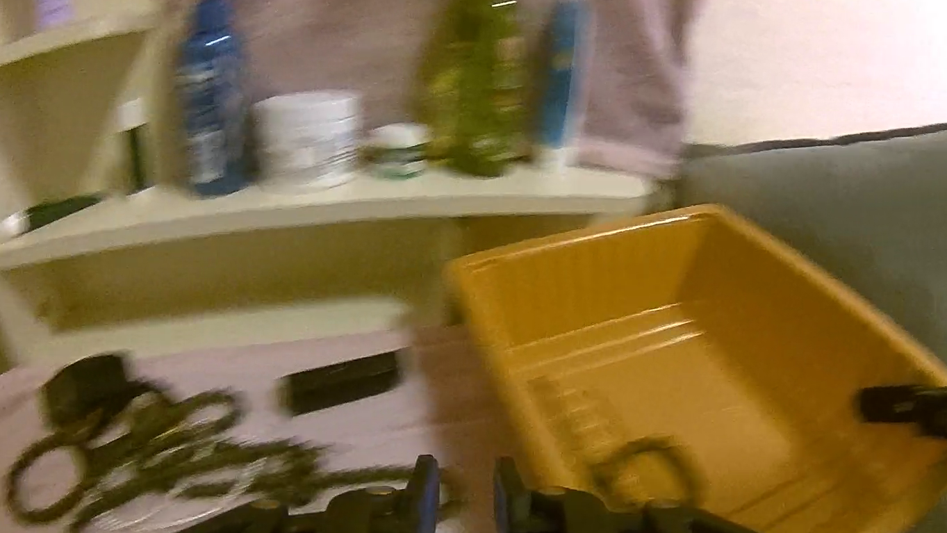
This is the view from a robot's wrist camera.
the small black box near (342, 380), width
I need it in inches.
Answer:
about 1.0 in
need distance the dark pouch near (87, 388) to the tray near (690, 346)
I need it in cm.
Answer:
about 39.8 cm
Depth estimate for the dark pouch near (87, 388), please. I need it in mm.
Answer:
about 236 mm
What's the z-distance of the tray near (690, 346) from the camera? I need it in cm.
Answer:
about 35.3 cm
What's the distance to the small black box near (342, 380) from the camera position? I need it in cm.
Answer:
about 29.0 cm
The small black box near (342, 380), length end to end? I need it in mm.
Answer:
about 75 mm
